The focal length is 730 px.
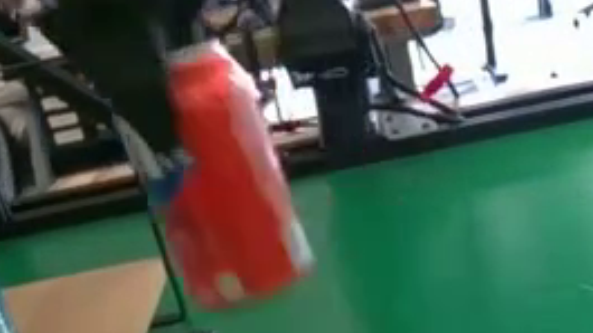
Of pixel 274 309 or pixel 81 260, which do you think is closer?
pixel 274 309

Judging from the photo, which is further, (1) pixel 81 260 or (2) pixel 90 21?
(1) pixel 81 260

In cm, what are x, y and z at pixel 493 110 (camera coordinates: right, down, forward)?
(19.7, -5.6, 71.4)

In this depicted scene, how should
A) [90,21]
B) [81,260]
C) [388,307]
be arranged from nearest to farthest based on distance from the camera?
[90,21]
[388,307]
[81,260]

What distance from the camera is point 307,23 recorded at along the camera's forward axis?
0.622 metres

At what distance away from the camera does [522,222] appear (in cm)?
50.2

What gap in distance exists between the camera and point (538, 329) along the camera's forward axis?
37.4 centimetres

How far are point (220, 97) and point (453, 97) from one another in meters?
0.461

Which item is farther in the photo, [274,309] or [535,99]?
[535,99]

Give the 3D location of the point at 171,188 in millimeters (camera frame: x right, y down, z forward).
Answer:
(-54, 11, 330)

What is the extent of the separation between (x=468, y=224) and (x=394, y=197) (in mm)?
98

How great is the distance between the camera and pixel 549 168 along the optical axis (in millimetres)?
584

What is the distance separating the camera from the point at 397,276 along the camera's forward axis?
1.563 ft

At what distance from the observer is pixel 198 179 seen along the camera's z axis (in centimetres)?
32.6

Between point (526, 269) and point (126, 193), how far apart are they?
482 mm

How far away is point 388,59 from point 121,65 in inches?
16.61

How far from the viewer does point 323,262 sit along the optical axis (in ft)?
1.723

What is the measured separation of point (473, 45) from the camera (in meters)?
3.677

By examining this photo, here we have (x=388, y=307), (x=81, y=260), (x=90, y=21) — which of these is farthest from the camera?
(x=81, y=260)

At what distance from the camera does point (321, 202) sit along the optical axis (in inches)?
25.30

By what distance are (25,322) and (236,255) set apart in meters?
0.202

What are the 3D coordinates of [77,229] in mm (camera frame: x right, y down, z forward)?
(-219, 66, 772)

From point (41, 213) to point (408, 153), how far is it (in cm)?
38.7
